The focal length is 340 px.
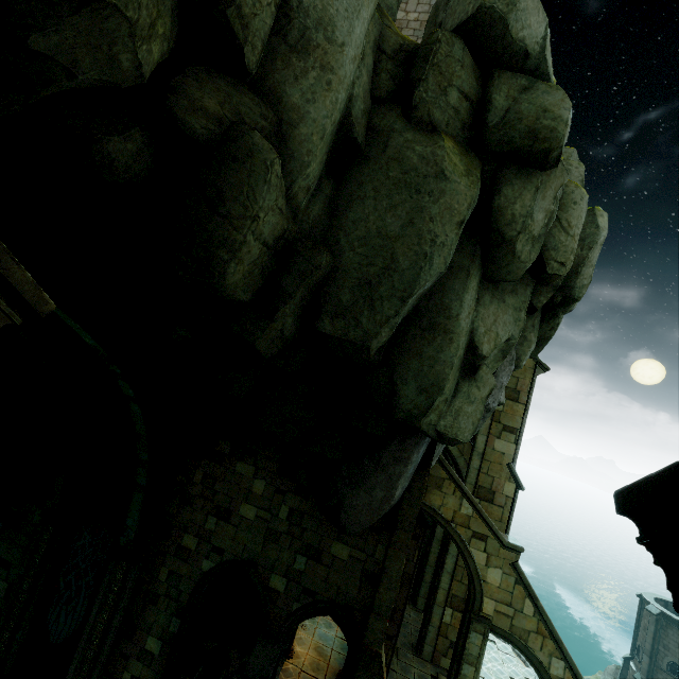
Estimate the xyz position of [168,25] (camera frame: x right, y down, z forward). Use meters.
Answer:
(-2.25, -4.12, 4.46)

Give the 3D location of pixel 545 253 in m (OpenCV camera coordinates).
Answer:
(5.78, -2.42, 9.52)

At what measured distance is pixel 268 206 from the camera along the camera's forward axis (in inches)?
226

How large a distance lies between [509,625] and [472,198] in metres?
15.2

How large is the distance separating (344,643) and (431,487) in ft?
29.7

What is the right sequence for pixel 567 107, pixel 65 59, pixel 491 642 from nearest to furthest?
1. pixel 65 59
2. pixel 567 107
3. pixel 491 642

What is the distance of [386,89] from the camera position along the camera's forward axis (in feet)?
25.4

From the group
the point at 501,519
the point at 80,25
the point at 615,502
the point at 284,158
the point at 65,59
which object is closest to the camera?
the point at 615,502

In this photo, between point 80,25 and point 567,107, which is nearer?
point 80,25

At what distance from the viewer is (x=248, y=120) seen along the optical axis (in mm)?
5555

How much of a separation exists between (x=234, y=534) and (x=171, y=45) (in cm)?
1232

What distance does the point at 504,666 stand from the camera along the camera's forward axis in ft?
59.1

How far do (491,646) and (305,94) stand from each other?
2727 centimetres

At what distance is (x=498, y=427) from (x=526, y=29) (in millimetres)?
16062

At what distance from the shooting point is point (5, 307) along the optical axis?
117 inches

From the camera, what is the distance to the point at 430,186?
24.5ft

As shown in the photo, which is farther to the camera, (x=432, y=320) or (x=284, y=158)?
(x=432, y=320)

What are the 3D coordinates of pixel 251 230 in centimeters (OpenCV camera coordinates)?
(-145, -180, 561)

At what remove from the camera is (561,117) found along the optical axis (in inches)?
302

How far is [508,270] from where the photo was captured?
898 cm

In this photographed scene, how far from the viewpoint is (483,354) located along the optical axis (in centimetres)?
916

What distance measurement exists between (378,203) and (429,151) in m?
1.54

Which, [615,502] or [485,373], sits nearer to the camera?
[615,502]
